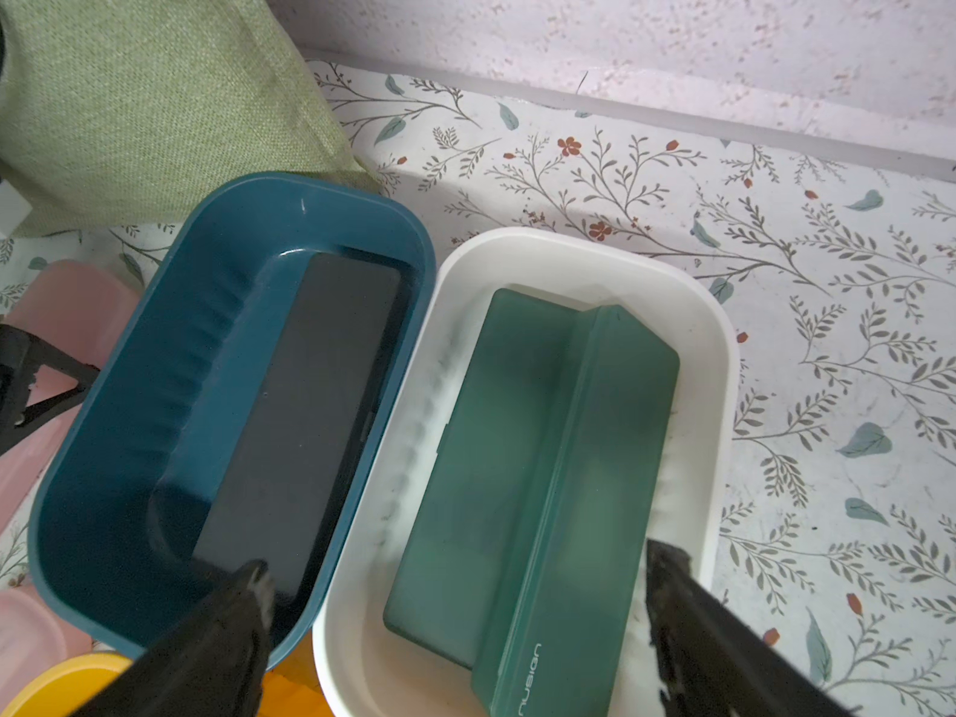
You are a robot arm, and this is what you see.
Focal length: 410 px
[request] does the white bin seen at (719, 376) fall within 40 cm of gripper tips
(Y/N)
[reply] Y
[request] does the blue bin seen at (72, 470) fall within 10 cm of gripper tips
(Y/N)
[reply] N
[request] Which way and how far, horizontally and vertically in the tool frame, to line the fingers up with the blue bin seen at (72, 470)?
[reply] 21.0 cm to the left; 6.1 cm down
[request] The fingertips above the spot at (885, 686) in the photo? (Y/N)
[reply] Y
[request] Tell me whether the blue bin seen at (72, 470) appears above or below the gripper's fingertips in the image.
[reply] above
